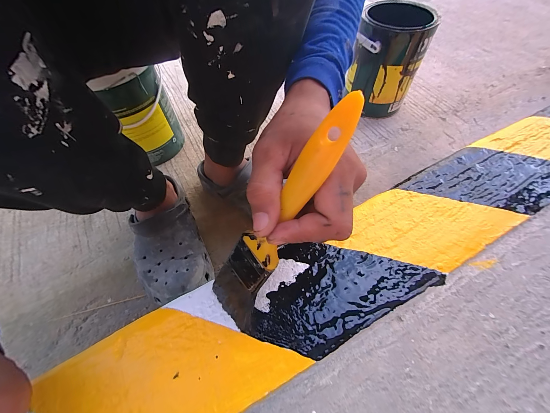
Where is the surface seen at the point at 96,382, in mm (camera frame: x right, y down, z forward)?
(-141, 139, 187)

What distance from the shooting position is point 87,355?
0.653 feet

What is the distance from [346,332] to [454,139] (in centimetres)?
63.6

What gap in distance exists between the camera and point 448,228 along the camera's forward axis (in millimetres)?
249

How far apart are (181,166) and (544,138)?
0.640 m

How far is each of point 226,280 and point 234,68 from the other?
194mm

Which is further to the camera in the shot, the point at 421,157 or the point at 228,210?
the point at 421,157

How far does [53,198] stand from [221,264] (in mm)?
293

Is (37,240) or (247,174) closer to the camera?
(247,174)

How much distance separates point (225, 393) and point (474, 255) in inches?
10.16

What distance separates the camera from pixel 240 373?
0.612 feet

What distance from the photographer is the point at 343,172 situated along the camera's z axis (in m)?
0.142

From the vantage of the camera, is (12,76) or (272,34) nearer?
(12,76)

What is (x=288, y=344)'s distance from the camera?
0.645 feet

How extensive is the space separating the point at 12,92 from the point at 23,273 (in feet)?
1.554

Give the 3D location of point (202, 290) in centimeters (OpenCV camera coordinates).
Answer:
(-6.8, 8.0, 22.5)

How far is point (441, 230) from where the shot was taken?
24.8cm

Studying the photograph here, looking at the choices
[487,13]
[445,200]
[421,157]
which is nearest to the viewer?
[445,200]

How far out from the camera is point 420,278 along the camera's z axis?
0.223m

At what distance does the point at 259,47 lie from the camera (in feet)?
0.669

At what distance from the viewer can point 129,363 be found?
19.3 centimetres

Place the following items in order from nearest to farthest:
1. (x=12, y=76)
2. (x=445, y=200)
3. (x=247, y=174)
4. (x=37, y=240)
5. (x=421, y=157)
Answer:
(x=12, y=76), (x=445, y=200), (x=247, y=174), (x=37, y=240), (x=421, y=157)

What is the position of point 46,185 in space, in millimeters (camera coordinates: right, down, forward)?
(-169, -15, 176)
